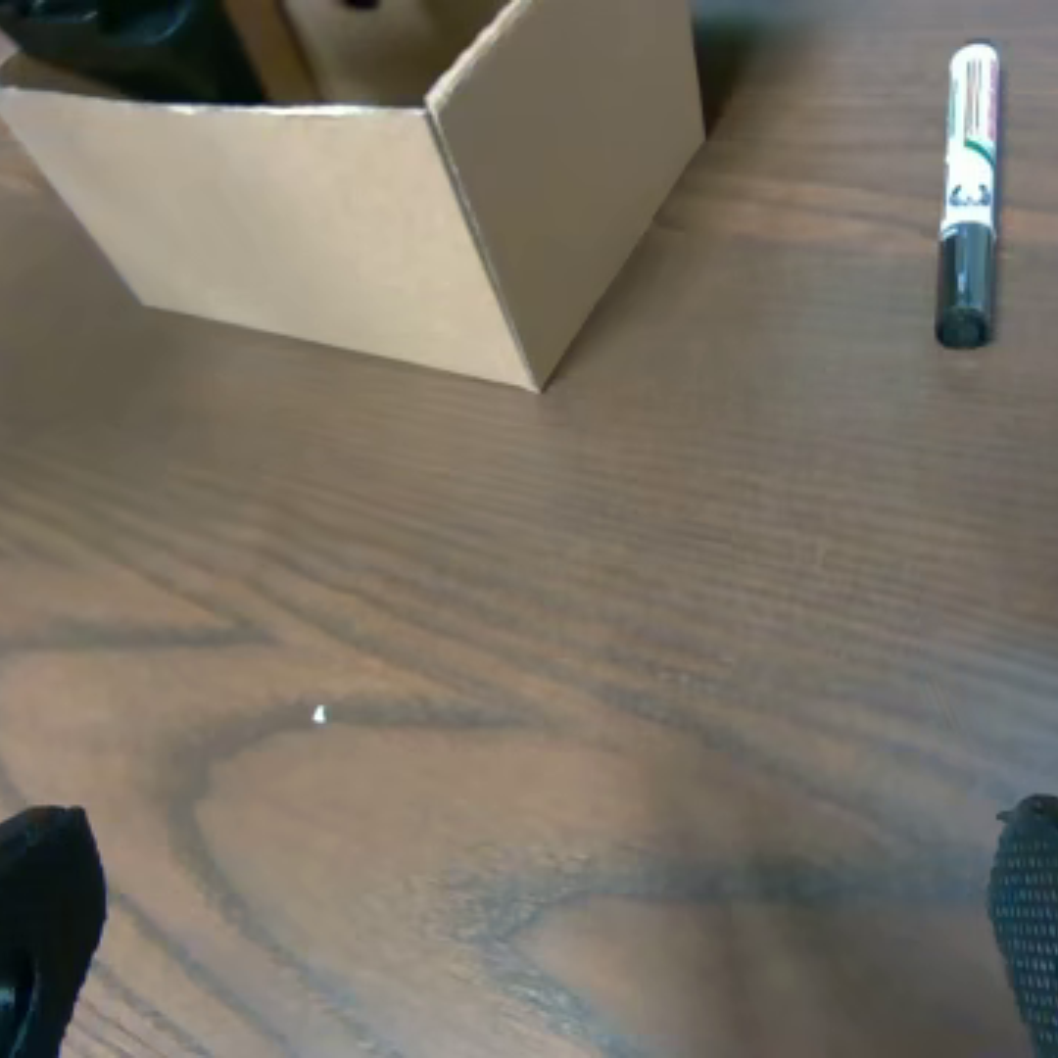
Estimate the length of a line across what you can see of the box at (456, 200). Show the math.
True span: about 21.2 cm
Edges: (90, 231), (672, 182)
Apparent span = sqrt((672 - 90)^2 + (231 - 182)^2) = 584 px
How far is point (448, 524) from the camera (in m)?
0.277
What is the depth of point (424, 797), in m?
0.228
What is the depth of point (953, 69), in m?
0.318
